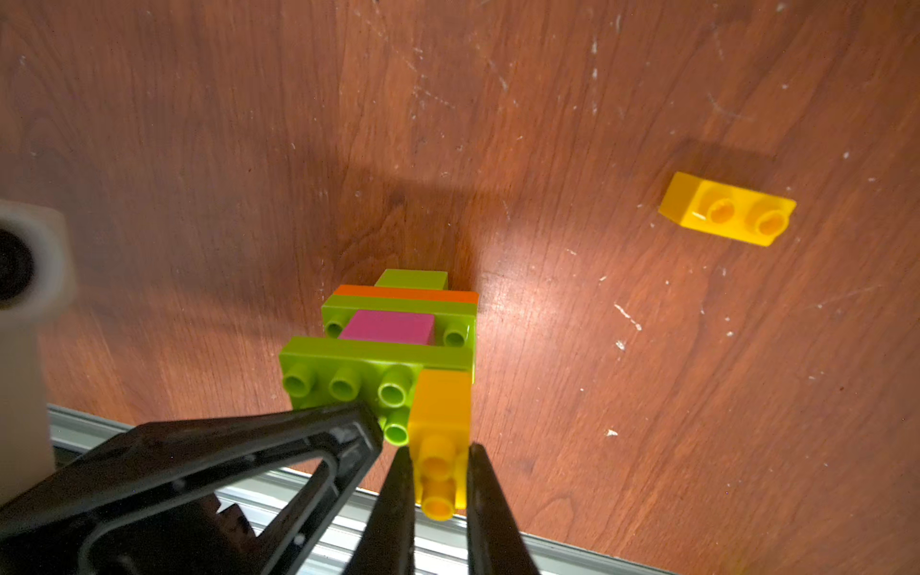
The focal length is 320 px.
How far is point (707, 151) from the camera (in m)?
0.124
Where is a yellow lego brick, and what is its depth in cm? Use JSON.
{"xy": [707, 206], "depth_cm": 11.3}
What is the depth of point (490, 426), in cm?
19.6
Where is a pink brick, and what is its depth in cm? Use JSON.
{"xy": [372, 326], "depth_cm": 11.4}
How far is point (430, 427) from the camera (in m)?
0.082
